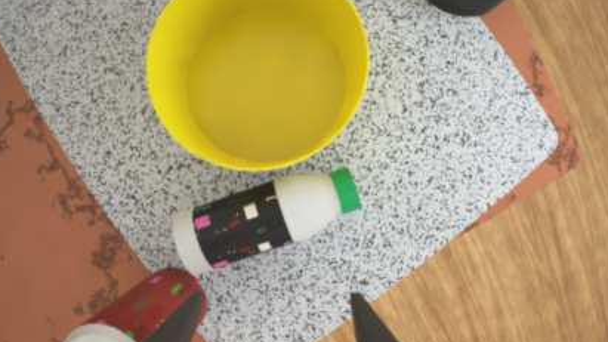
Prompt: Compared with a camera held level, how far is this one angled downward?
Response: about 89 degrees

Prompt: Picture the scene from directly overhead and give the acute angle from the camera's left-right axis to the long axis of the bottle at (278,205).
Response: about 19 degrees

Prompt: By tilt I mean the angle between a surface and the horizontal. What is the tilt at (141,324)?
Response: about 90 degrees

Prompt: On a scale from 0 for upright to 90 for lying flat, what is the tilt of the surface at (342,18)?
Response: about 3 degrees

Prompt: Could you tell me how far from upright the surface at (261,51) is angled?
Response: about 90 degrees

